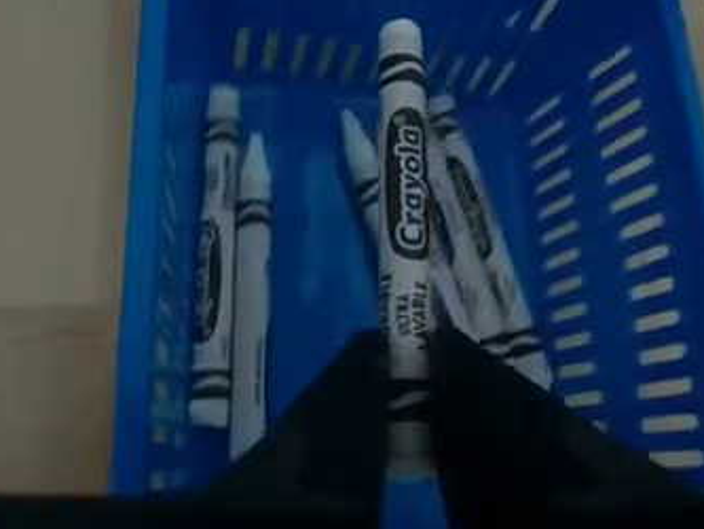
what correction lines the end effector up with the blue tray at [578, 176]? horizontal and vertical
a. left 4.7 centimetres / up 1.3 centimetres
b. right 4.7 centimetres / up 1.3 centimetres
b.
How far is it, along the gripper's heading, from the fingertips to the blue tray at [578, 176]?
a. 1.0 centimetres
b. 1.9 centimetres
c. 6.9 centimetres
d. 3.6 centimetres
c.
